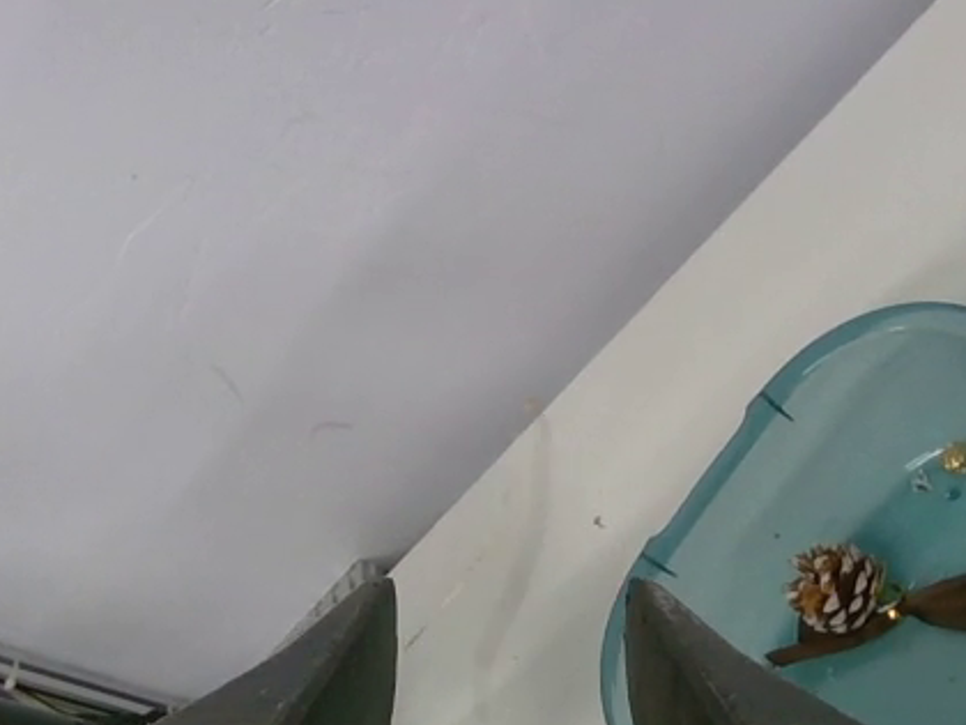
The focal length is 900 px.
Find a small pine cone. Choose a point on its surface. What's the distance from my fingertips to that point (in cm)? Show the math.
Where the fingertips would meet: pixel (508, 595), depth: about 14.9 cm
Small pine cone: pixel (836, 590), depth: about 42.2 cm
Ahead = object depth - fingertip depth = 42.2 - 14.9 = 27.3 cm
Right of the fingertips: about 15.1 cm
Down from the fingertips: about 2.9 cm
Total distance = sqrt(ahead^2 + right^2 + down^2) = sqrt(27.3^2 + 15.1^2 + 2.9^2) = 31.3 cm
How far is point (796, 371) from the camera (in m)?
0.437
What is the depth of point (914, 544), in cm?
44.1
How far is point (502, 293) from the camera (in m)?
0.731
